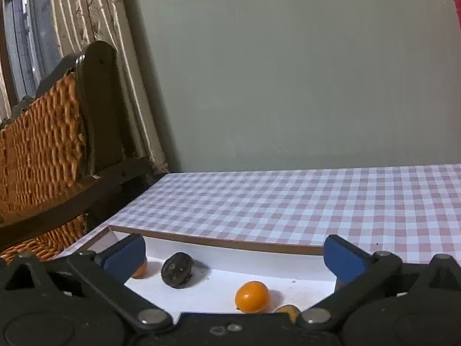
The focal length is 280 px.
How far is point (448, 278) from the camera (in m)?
0.066
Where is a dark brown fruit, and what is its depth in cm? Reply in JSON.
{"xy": [176, 270], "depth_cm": 28.6}
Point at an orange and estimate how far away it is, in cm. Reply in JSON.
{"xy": [253, 293], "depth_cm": 22.6}
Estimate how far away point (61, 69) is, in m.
0.689
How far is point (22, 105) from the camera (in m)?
0.941
